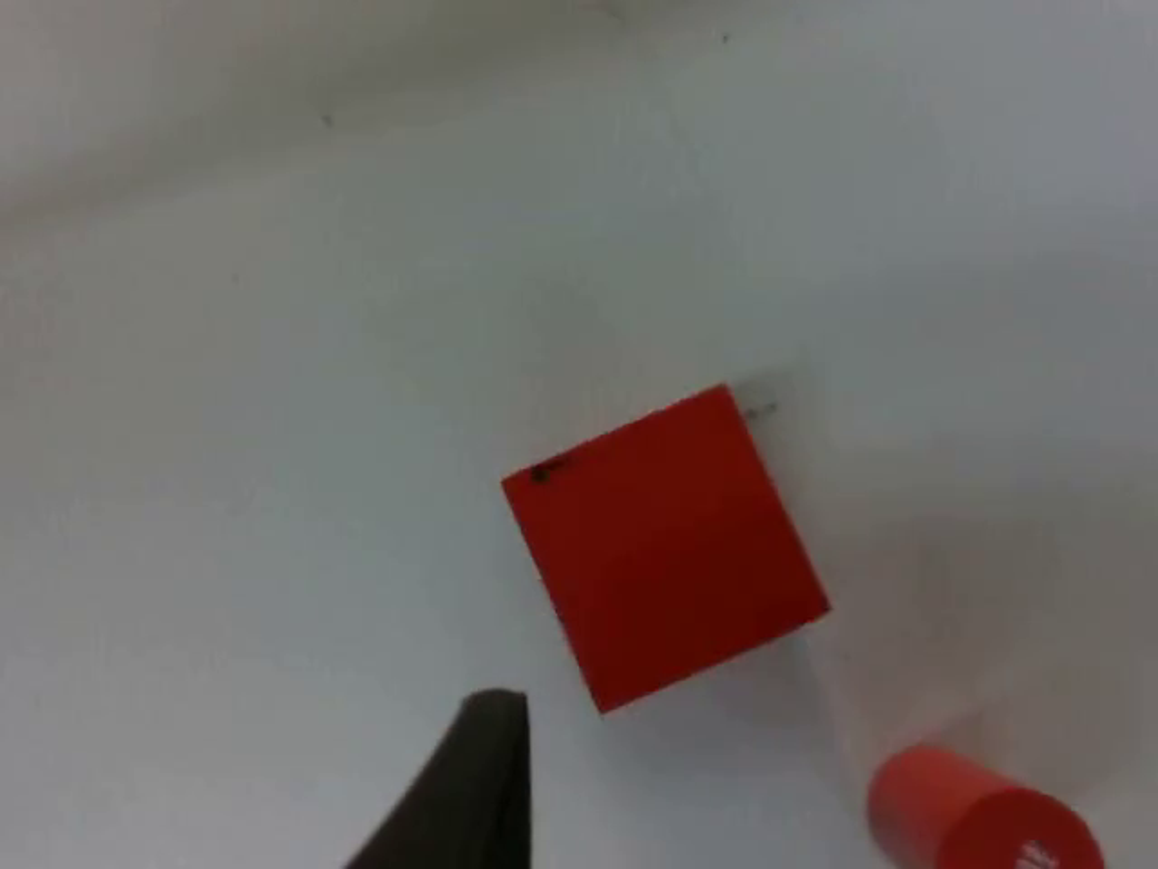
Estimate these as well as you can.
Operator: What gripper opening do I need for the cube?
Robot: About 0.050 m across.
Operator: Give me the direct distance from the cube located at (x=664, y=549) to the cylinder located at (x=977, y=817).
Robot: Somewhere around 0.072 m.
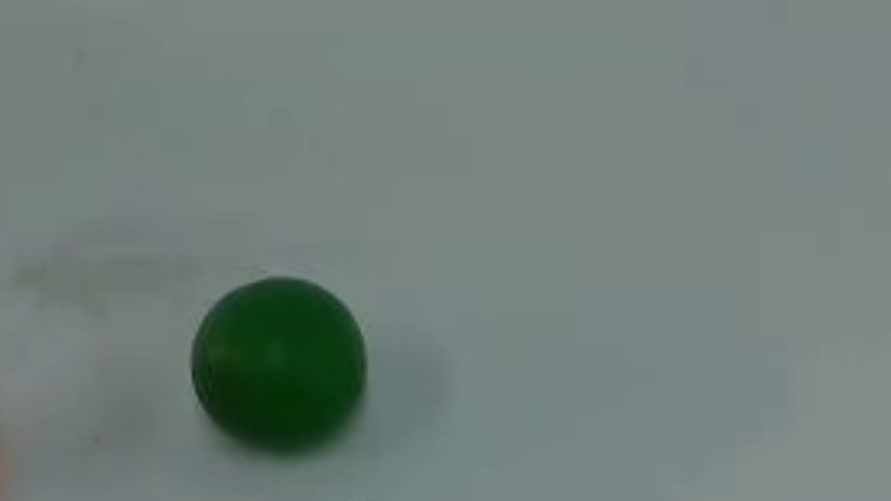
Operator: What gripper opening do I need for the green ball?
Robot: About 0.044 m across.
